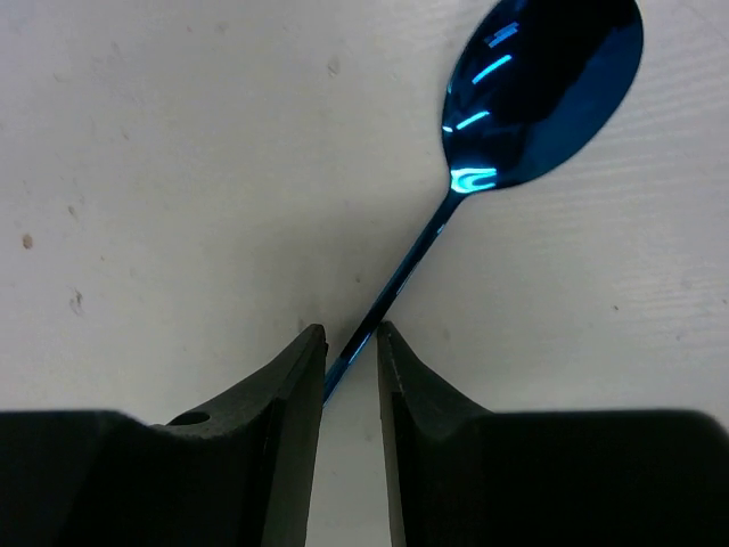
[request] Check whether the distance from the camera to the spot at pixel (x=476, y=361) is below 0.06 m. Reply YES or NO.
[reply] NO
[request] Depth reading at the spot at pixel (x=295, y=495) in meters?
[reply] ~0.097 m
[request] distance from camera to the spot at pixel (x=313, y=207) in meters?
[reply] ~0.141 m
[request] Which is the more distant of the spot at pixel (x=505, y=164) and the spot at pixel (x=317, y=326)?
[reply] the spot at pixel (x=317, y=326)
[request] I want to know how far the spot at pixel (x=407, y=521) is from the camera. (Unit: meters)
[reply] ~0.067 m
[request] How far away from the viewer does the spot at pixel (x=147, y=19) sit in meters?
[reply] ~0.130 m
